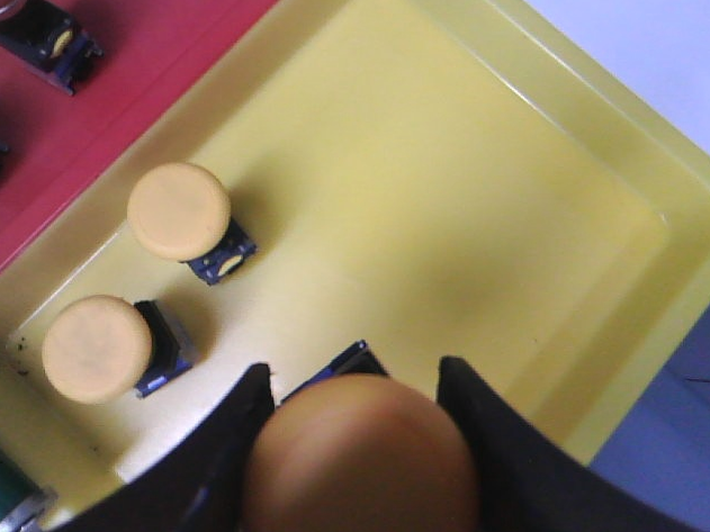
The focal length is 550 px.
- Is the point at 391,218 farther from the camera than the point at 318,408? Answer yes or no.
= Yes.
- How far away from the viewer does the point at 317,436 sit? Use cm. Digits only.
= 8
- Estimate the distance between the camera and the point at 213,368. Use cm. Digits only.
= 28
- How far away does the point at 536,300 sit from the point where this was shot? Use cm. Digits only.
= 29
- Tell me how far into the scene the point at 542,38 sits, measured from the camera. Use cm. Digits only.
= 27
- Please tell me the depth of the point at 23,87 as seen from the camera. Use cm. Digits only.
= 30
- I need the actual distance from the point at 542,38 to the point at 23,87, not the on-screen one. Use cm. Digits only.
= 27
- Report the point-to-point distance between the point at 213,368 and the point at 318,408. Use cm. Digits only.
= 21
